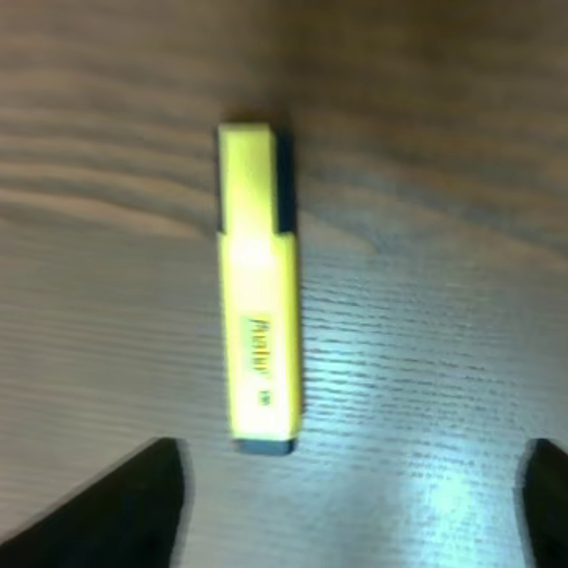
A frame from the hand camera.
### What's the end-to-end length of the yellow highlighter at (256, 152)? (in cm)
I'd guess 11.7 centimetres.

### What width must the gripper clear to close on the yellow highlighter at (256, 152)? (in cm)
roughly 2.5 centimetres

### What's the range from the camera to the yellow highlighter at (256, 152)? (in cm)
I'd say 16.0 centimetres.

